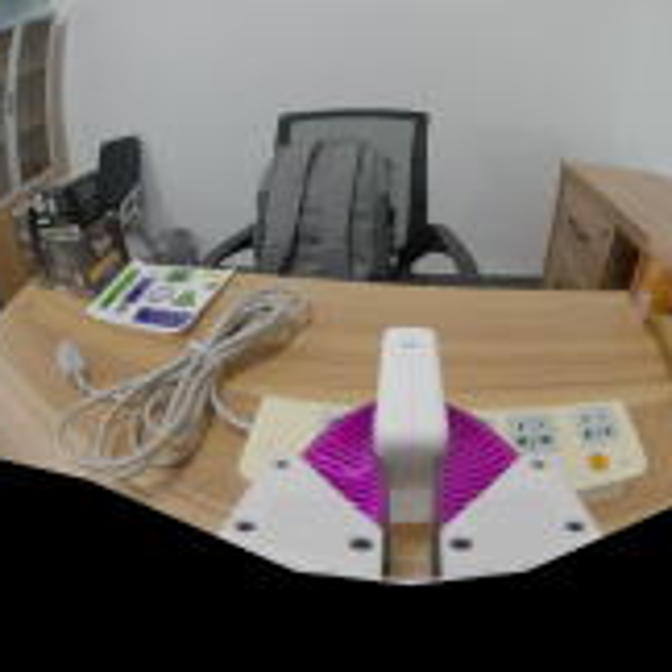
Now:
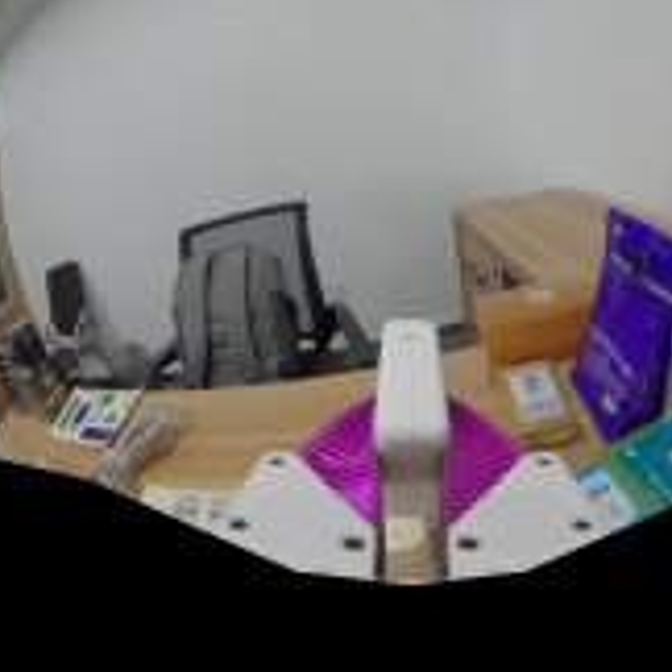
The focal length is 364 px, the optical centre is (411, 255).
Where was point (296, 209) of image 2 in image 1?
[416, 119]
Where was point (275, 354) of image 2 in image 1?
[368, 261]
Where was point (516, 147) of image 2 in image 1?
[622, 123]
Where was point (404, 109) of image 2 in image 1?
[526, 55]
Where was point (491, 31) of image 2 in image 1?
[620, 8]
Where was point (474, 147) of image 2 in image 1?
[584, 110]
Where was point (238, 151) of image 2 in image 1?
[348, 53]
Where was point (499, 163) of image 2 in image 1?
[603, 133]
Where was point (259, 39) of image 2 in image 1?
out of view
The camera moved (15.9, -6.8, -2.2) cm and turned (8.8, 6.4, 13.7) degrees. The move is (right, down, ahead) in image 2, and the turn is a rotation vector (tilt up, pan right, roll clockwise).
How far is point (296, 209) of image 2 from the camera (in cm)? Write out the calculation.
Same point in image 1: (416, 119)
Lens distortion: too large to triangulate
Depth ≈ 94.9 cm
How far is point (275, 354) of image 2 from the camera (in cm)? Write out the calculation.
Same point in image 1: (368, 261)
Lens distortion: too large to triangulate
Depth ≈ 80.8 cm
